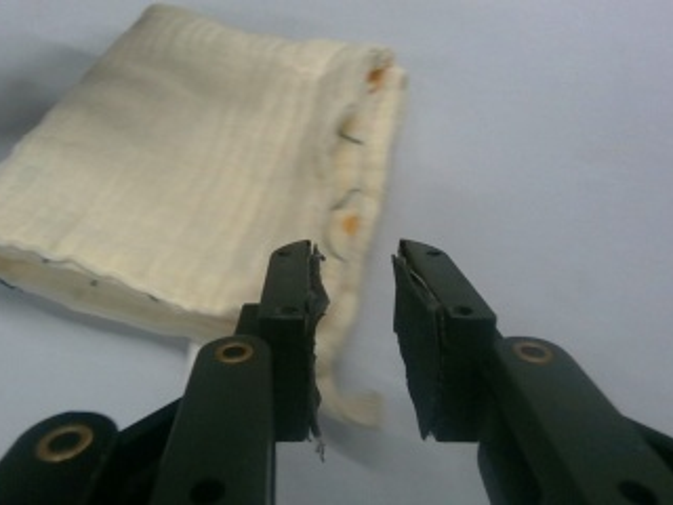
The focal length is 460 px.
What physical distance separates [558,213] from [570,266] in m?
0.023

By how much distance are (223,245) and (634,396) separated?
12.7 centimetres

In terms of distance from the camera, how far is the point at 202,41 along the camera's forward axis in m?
0.185

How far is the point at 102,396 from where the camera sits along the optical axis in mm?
144

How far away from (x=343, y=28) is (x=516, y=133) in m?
0.116

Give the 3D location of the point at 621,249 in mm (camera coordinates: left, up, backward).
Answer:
(-100, 1, -165)

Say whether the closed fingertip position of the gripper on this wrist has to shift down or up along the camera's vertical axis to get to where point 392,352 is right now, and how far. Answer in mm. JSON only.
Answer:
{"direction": "down", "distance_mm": 25}

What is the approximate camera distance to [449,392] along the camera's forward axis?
73 mm

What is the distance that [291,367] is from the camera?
72 millimetres

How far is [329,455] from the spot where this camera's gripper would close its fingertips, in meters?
0.052

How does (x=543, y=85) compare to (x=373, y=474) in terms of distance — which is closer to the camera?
(x=373, y=474)

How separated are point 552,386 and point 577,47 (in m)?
0.226

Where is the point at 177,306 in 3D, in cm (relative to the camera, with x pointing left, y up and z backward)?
(4.0, -1.4, -11.4)

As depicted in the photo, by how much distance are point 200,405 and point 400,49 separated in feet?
0.735

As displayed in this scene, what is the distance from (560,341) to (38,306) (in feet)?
0.593

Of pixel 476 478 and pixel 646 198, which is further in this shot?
pixel 646 198

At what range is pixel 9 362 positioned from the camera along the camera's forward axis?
15.3cm

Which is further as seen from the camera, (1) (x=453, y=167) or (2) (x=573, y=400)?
(1) (x=453, y=167)

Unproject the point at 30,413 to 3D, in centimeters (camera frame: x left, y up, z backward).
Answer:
(9.9, -5.2, -14.3)

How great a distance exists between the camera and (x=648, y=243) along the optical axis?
0.166 m

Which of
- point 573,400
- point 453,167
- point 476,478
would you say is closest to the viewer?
point 573,400

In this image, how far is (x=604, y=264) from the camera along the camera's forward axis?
0.162 meters

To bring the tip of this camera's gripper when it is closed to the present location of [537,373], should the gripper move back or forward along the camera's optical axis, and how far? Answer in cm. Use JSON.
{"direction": "back", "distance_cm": 4.8}

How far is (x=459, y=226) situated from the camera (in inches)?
6.83

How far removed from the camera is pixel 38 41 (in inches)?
10.26

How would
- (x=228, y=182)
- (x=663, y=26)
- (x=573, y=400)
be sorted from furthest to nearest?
(x=663, y=26), (x=228, y=182), (x=573, y=400)

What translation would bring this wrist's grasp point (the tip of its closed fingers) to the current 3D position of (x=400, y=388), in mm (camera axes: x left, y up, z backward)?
(-15, -34, -24)
